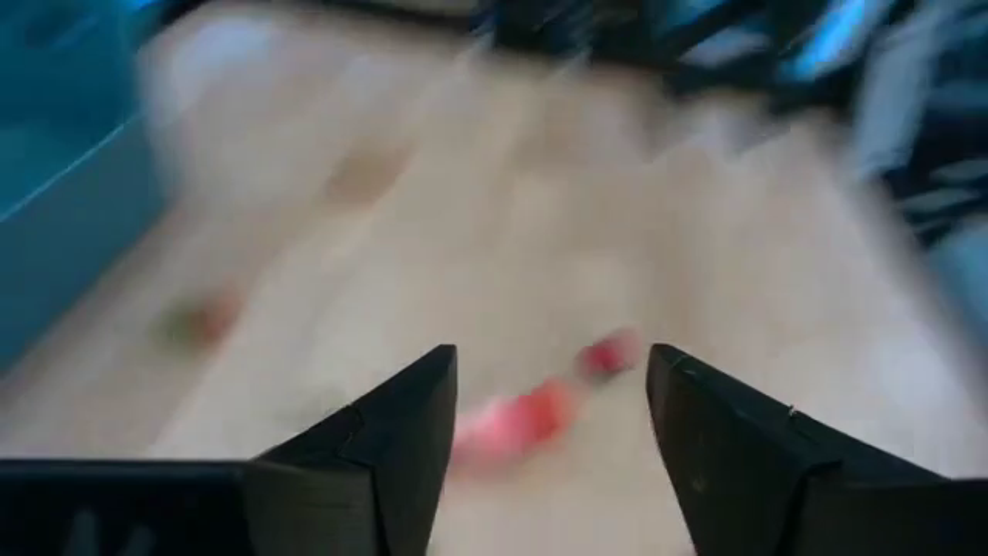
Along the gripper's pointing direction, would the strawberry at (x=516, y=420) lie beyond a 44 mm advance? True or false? true
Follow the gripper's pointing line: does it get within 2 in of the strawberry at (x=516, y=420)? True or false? false
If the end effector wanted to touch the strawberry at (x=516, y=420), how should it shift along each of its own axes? 2 mm left, then 85 mm down, then 102 mm forward
